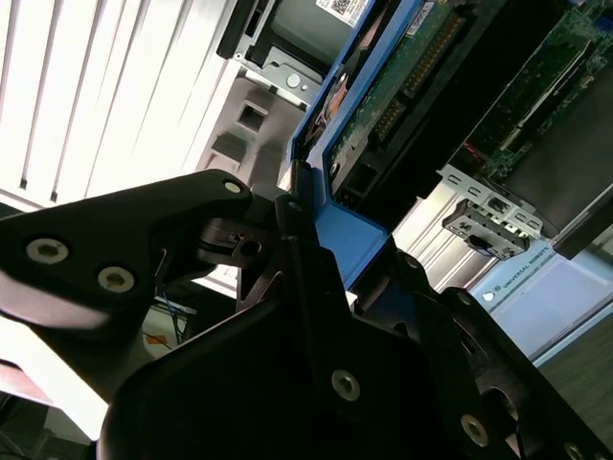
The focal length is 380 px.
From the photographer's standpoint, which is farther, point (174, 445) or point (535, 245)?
point (535, 245)

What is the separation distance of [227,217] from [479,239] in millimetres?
352

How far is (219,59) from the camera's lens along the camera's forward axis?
42.5cm

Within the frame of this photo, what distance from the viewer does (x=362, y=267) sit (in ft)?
0.441

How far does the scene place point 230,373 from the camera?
6.6 centimetres

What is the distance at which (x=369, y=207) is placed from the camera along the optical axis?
0.439 ft

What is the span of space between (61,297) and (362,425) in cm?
5.6

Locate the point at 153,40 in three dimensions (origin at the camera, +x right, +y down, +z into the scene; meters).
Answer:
(-0.168, -0.207, 0.416)

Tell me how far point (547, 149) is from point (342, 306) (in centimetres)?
45.6

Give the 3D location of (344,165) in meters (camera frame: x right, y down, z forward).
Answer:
(0.014, -0.023, 0.142)

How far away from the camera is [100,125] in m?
0.465

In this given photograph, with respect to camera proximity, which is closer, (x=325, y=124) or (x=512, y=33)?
(x=512, y=33)

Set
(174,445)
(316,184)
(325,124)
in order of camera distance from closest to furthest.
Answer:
(174,445)
(316,184)
(325,124)

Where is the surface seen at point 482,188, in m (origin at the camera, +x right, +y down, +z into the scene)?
(0.148, -0.033, 0.316)

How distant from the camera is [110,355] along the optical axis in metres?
0.067

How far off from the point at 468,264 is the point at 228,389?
571 mm

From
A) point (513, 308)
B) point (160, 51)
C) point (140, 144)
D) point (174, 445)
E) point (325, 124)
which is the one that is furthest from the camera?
point (513, 308)

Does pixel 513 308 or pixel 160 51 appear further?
pixel 513 308

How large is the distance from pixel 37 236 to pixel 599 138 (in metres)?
0.464

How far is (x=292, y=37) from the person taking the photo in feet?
0.892

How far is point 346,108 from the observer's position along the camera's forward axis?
0.532 feet

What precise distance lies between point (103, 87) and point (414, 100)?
17.29 inches

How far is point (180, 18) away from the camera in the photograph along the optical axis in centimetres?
40.4
